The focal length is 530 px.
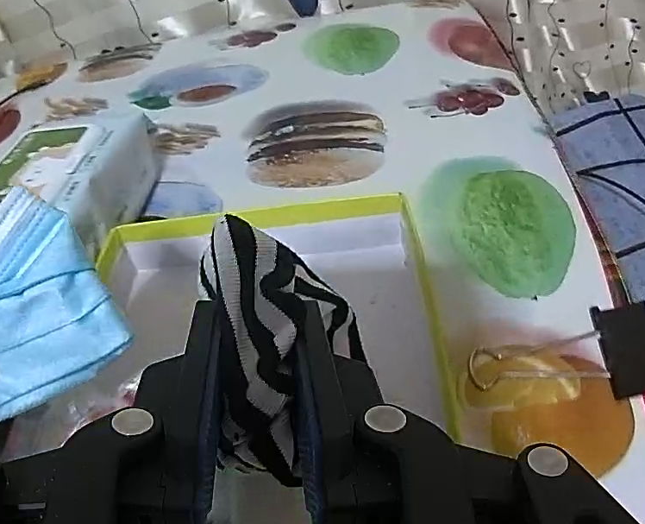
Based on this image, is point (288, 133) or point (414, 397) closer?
point (414, 397)

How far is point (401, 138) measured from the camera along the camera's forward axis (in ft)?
1.10

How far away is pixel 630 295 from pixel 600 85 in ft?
1.47

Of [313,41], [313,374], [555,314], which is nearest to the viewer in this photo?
[313,374]

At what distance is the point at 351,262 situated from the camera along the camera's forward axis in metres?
0.27

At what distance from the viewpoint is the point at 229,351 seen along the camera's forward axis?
111 millimetres

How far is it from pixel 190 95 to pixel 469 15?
27.1 centimetres

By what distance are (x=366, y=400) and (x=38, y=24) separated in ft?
1.98

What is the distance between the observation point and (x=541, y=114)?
13.44 inches

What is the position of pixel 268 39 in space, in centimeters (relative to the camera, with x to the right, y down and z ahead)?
(-4.8, -21.1, 47.3)

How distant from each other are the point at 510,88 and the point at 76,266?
13.00 inches

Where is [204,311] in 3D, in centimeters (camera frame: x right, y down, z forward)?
(-2.5, 1.1, 11.3)

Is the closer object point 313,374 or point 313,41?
point 313,374

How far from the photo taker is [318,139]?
1.149 feet

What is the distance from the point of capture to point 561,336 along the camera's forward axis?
0.22m

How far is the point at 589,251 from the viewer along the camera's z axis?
9.99 inches

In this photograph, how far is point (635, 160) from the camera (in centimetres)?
50.2

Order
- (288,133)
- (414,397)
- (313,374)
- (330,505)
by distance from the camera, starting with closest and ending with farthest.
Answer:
(330,505) < (313,374) < (414,397) < (288,133)

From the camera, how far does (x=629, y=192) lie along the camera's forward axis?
1.595 feet

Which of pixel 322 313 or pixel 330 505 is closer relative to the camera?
pixel 330 505

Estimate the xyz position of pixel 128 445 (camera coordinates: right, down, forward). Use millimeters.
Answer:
(-28, 29, 74)

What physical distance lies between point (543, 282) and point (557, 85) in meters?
0.42
